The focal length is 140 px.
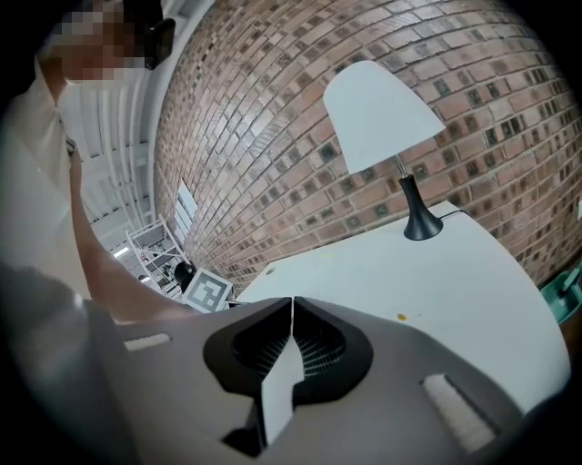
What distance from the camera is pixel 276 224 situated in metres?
0.627

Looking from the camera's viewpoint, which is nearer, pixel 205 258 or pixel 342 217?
pixel 342 217

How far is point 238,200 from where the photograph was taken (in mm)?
679

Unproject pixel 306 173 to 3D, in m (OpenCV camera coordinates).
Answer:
(0.048, -0.203, 0.453)

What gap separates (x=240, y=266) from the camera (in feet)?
3.311

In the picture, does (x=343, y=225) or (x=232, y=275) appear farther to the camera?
(x=232, y=275)

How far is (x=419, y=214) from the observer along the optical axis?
0.239 metres

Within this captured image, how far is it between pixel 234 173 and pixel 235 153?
9.6cm

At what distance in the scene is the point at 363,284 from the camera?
0.827 ft

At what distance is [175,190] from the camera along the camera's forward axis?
3.448 ft

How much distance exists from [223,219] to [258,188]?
0.402 metres

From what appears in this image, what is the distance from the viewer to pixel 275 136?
438mm

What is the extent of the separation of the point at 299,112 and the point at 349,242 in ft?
1.528

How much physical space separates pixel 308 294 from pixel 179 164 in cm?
126.8

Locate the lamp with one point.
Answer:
(376, 113)

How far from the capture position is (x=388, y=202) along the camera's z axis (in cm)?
36.7

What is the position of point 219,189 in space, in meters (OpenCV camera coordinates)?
(-0.416, -0.241, 0.717)

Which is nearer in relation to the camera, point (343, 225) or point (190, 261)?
point (343, 225)
